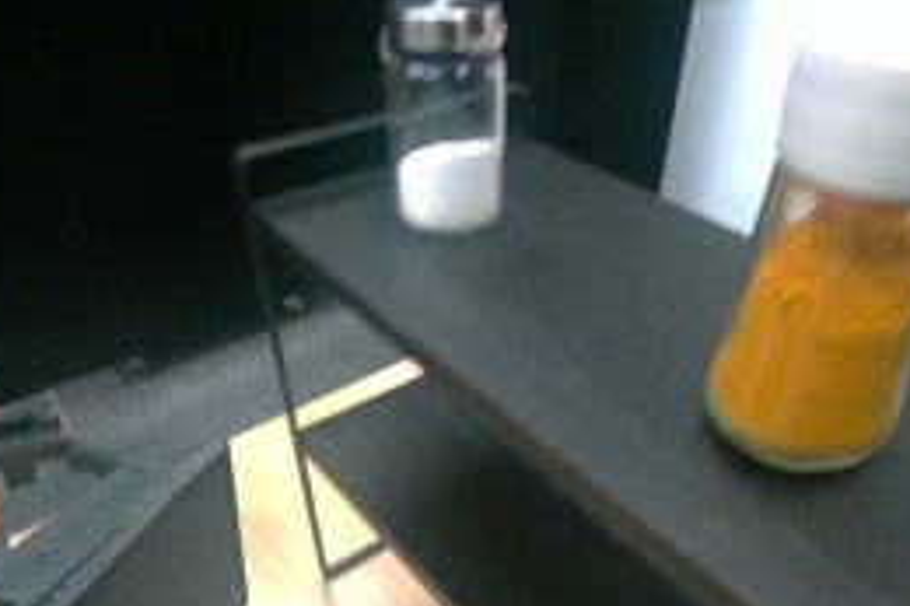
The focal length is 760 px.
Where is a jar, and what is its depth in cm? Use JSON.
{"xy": [421, 57], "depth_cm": 33.9}
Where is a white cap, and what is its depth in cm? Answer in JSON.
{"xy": [904, 75], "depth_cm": 18.3}
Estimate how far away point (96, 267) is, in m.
1.075
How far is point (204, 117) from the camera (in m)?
1.078
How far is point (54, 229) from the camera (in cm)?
101.6
